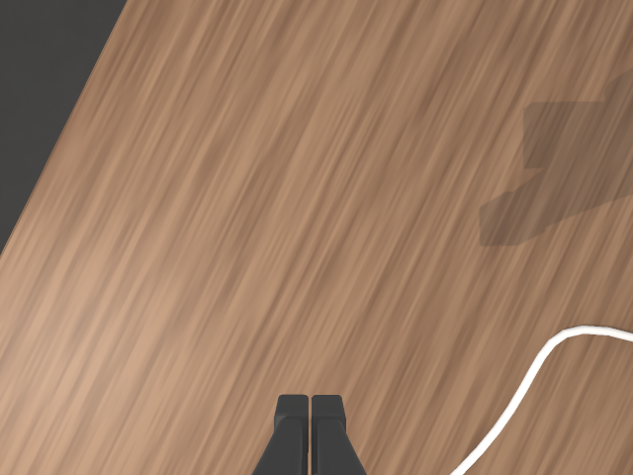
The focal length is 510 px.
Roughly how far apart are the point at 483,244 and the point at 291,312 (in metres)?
0.118

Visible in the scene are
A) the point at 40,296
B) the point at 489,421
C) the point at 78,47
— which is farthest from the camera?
the point at 78,47

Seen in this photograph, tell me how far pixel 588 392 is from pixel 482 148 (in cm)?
15.9

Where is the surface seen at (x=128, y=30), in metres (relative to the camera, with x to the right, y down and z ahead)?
(-0.103, -0.113, 0.276)

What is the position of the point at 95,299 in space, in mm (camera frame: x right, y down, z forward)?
(-121, 34, 277)

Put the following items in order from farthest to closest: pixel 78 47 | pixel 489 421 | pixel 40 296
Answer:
pixel 78 47
pixel 489 421
pixel 40 296

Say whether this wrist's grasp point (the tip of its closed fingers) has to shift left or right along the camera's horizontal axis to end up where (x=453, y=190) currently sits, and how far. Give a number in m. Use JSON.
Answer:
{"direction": "right", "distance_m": 0.081}

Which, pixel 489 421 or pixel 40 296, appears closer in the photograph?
pixel 40 296

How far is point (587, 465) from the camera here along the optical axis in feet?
0.994

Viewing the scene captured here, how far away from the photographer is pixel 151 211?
0.915 ft

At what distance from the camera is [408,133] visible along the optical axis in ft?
0.953

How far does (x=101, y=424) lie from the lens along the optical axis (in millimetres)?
278

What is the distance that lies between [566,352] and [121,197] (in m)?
0.272

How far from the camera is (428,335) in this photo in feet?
0.962

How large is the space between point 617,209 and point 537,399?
4.83 inches

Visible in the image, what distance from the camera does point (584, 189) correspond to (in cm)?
30.0

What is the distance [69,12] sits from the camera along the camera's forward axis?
117.2cm

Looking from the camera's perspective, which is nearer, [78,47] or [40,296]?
[40,296]

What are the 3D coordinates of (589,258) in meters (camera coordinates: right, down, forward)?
(0.163, 0.013, 0.301)

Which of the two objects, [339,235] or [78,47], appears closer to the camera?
[339,235]

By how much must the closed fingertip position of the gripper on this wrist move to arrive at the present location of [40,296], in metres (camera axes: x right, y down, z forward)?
(-0.148, -0.019, 0.139)

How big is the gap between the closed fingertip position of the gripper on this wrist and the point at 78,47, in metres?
1.274

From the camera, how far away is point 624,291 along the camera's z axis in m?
0.303

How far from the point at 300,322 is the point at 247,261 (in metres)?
0.045

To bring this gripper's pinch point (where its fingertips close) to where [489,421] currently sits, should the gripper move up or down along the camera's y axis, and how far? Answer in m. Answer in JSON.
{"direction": "down", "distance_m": 0.057}

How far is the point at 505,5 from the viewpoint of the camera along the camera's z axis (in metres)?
0.294

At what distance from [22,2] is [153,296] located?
1204 millimetres
